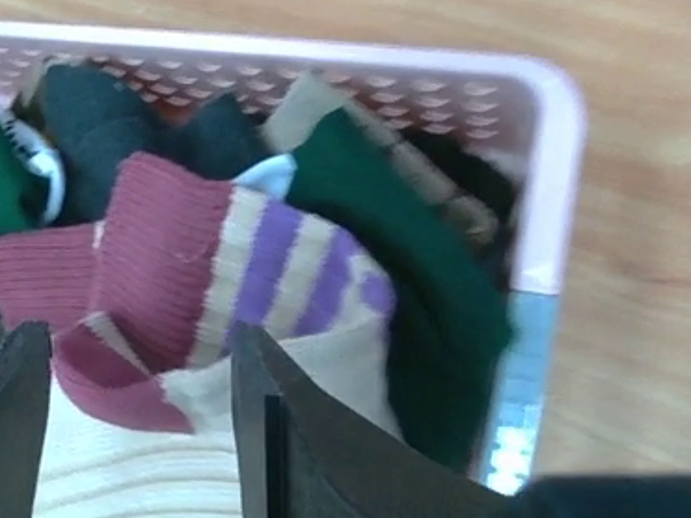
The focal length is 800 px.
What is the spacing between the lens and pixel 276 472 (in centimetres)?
9.3

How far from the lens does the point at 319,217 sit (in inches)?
9.62

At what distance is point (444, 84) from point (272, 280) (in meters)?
0.08

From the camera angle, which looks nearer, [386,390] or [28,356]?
[28,356]

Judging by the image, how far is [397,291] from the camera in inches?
9.35

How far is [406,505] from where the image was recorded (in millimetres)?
71

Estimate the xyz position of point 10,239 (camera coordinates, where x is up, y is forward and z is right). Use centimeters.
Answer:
(0.6, 25.4, -11.3)

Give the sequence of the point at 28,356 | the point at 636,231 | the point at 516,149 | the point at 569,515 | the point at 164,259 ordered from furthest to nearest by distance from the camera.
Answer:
the point at 636,231 → the point at 516,149 → the point at 164,259 → the point at 28,356 → the point at 569,515

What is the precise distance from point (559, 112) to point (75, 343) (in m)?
0.15

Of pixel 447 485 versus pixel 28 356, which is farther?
pixel 28 356

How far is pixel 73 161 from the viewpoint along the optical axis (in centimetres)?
26.4

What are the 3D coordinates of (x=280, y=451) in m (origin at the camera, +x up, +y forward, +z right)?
(-0.022, 0.092, -0.008)

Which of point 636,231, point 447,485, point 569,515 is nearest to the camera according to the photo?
point 569,515

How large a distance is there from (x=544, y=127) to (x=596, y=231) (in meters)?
0.09

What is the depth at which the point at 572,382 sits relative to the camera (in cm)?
31.1

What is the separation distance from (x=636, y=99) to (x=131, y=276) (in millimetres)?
195

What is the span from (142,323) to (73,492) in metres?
0.06

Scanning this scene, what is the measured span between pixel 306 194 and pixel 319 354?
52 millimetres

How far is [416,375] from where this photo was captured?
0.24 metres

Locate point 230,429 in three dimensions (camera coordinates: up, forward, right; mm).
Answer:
(-52, 243, -36)

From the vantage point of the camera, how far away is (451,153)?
281mm

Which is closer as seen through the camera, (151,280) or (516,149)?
(151,280)

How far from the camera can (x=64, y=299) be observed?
0.25m
